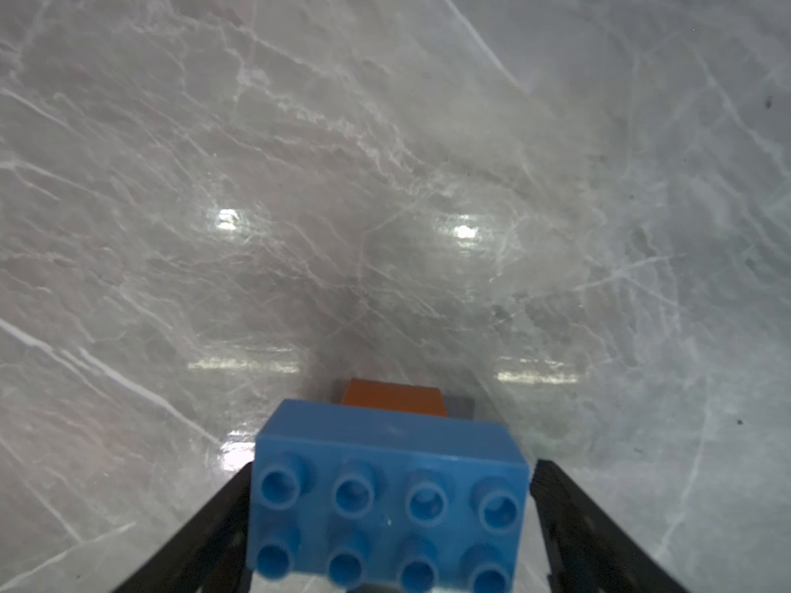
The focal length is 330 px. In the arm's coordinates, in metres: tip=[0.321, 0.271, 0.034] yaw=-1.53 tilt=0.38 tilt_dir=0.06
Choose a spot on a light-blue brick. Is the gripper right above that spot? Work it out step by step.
Light-blue brick: at (387, 513)
Where the gripper would land: (402, 479)
Offset right in the picture ≈ -0.003 m
Offset up in the picture ≈ 0.005 m (measured parallel to the ground, though from here the point appears below the landing spot)
Picture right, in the arm's axes = (cos(yaw), sin(yaw)) = (cos(-1.53), sin(-1.53)) = (0.041, -0.999)
Picture up, in the arm's axes = (-sin(yaw), cos(yaw)) = (0.999, 0.041)
Move = offset right * picture right + offset up * picture up = -0.003 * (0.041, -0.999) + 0.005 * (0.999, 0.041) = (0.005, 0.003) m
Target = tip + move = (0.321, 0.271) + (0.005, 0.003) = (0.326, 0.274) m
Length of the move = sqrt(0.005^2 + 0.003^2) = 0.006 m
Lined up (within 0.02 m)? 0.006 < 0.02, so yes
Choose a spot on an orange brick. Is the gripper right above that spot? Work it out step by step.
Orange brick: at (392, 399)
Where the gripper would land: (402, 479)
Offset right in the picture ≈ -0.003 m
Offset up in the picture ≈ 0.017 m
Picture right, in the arm's axes = (cos(yaw), sin(yaw)) = (cos(-1.53), sin(-1.53)) = (0.041, -0.999)
Picture up, in the arm's axes = (-sin(yaw), cos(yaw)) = (0.999, 0.041)
Move = offset right * picture right + offset up * picture up = -0.003 * (0.041, -0.999) + 0.017 * (0.999, 0.041) = (0.017, 0.004) m
Target = tip + move = (0.321, 0.271) + (0.017, 0.004) = (0.338, 0.275) m
Length of the move = sqrt(0.017^2 + 0.004^2) = 0.017 m
Lined up (within 0.02 m)? 0.017 < 0.02, so yes
